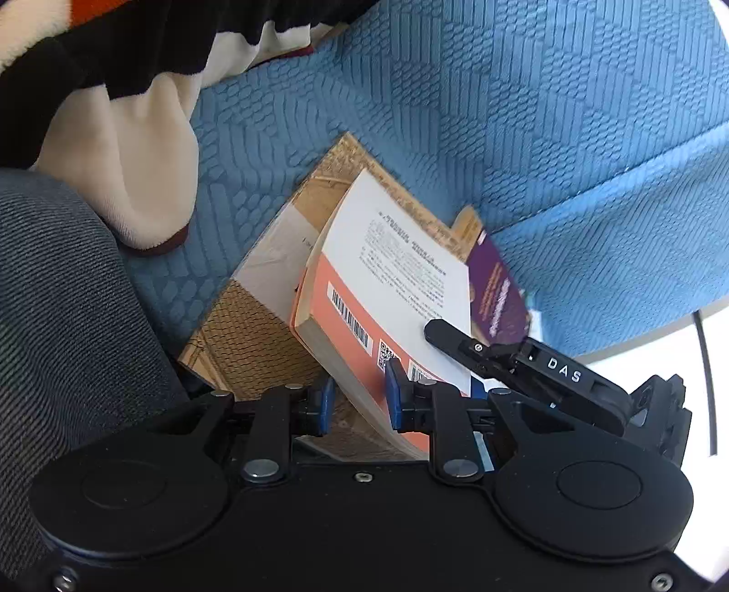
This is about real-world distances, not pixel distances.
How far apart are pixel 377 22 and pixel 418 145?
17.0 cm

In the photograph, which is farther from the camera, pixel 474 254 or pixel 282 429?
pixel 474 254

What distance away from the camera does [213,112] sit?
217mm

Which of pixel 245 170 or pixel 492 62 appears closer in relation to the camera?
pixel 245 170

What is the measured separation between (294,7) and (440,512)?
0.33 m

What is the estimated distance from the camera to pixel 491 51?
29.1 centimetres

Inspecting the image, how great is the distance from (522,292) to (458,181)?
220mm

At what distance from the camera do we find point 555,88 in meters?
0.31

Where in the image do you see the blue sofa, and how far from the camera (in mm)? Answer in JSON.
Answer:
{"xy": [524, 114], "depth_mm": 347}

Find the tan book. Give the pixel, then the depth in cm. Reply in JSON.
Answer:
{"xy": [255, 328], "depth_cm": 19.6}

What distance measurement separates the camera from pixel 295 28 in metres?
0.24

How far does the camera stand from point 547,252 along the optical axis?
1.447 ft

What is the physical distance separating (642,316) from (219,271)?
641 mm

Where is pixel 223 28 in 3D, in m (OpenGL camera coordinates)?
(-0.096, 0.177, -0.162)

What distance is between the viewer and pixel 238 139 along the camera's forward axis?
231mm

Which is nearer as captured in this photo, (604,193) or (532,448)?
(532,448)

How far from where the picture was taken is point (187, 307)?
178 mm

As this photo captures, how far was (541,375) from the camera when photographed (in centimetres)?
20.0

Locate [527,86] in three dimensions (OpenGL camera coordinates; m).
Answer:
(0.192, 0.245, -0.319)
